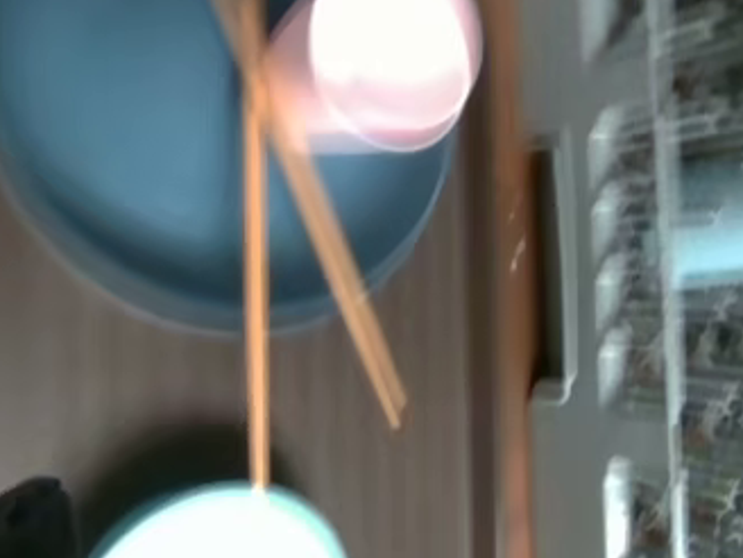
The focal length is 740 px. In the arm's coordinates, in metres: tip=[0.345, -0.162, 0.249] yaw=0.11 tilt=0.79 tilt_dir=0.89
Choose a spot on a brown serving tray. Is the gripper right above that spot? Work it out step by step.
Brown serving tray: pixel (3, 379)
Going straight down, the gripper lands at: (57, 363)
Error right in the image ≈ -0.020 m
Error up in the image ≈ -0.005 m
Image right, in the arm's axes = (cos(yaw), sin(yaw)) = (cos(0.11), sin(0.11)) = (0.994, 0.110)
Image up, in the arm's axes = (-sin(yaw), cos(yaw)) = (-0.110, 0.994)
Move = error right × image right + error up × image up = -0.020 × (0.994, 0.110) + (-0.005) × (-0.110, 0.994) = (-0.019, -0.007) m
Target = tip + move = (0.345, -0.162) + (-0.019, -0.007) = (0.326, -0.169) m
Distance to move = √((-0.019)² + (-0.007)²) = 0.02025 m
Lined up (within 0.02 m)? 0.02025 ≥ 0.02, so no
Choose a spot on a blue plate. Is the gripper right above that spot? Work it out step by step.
Blue plate: pixel (105, 73)
Going straight down, the gripper lands at: (57, 363)
Error right in the image ≈ 0.013 m
Error up in the image ≈ 0.122 m
Image right, in the arm's axes = (cos(yaw), sin(yaw)) = (cos(0.11), sin(0.11)) = (0.994, 0.110)
Image up, in the arm's axes = (-sin(yaw), cos(yaw)) = (-0.110, 0.994)
Move = error right × image right + error up × image up = 0.013 × (0.994, 0.110) + 0.122 × (-0.110, 0.994) = (0.000, 0.123) m
Target = tip + move = (0.345, -0.162) + (0.000, 0.123) = (0.345, -0.039) m
Distance to move = √(0.000² + 0.123²) = 0.123 m
Lined up (within 0.02 m)? 0.123 ≥ 0.02, so no
